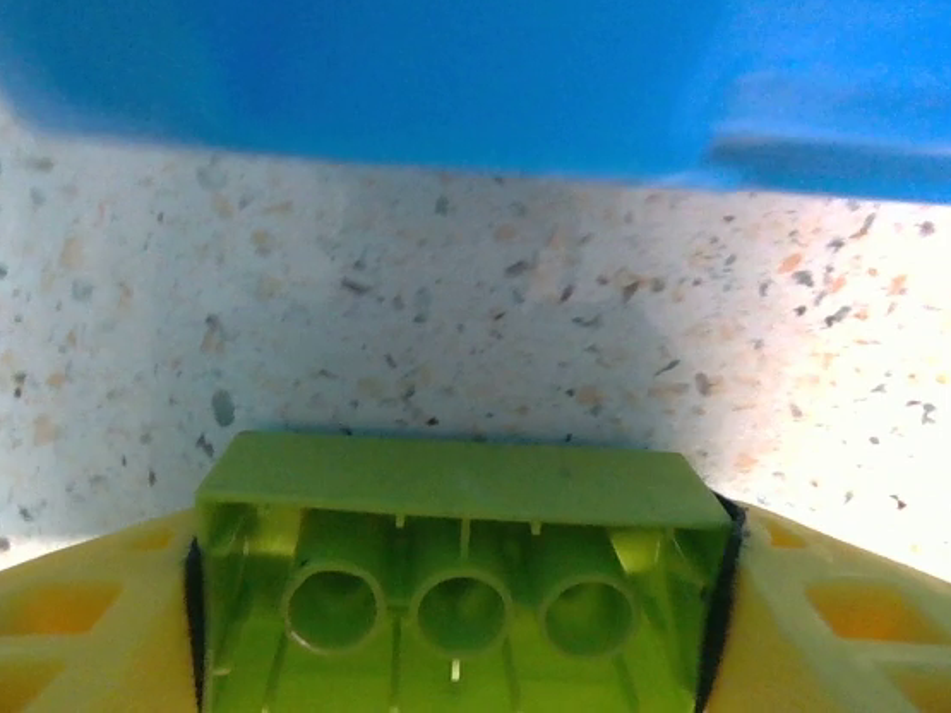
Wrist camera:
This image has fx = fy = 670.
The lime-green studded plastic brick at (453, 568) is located 1.2 cm from the end effector's fingertips.
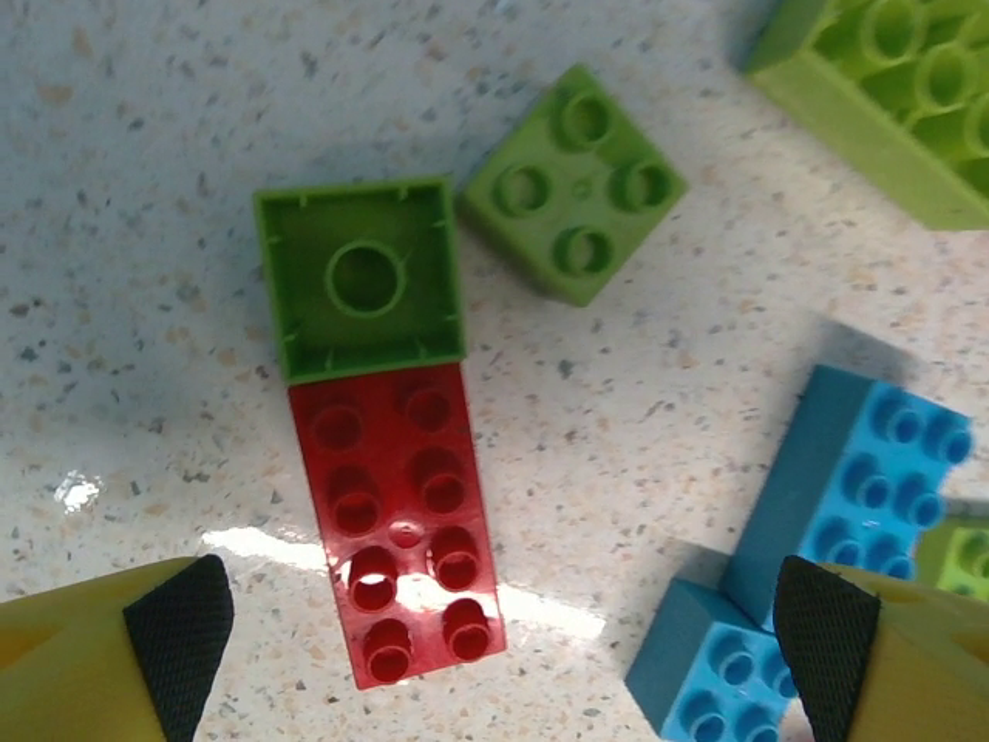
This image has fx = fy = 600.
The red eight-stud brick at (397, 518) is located 3.0 cm from the end effector's fingertips.
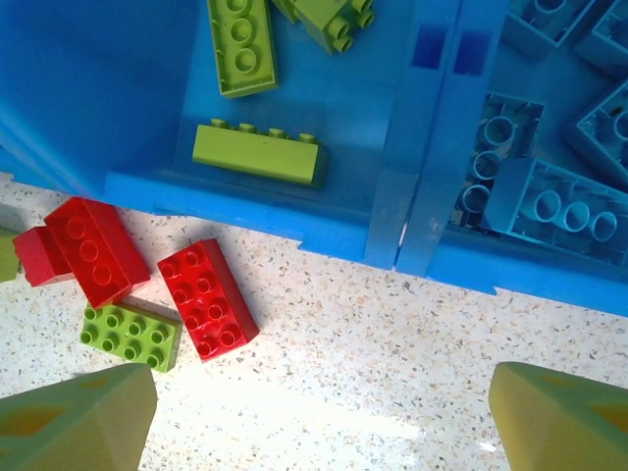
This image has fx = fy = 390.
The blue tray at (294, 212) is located 8.6 cm from the end effector's fingertips.
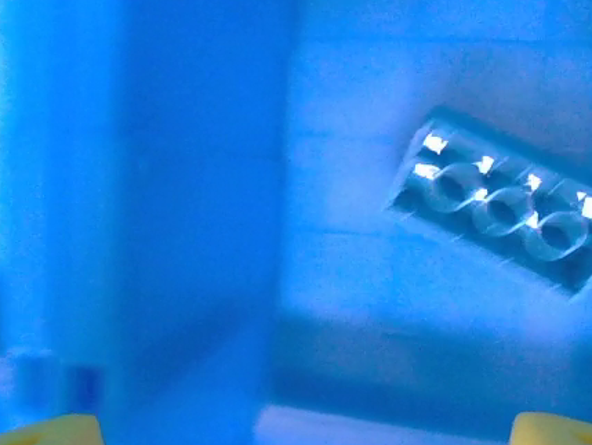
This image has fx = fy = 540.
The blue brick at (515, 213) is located 11.0 cm from the end effector's fingertips.
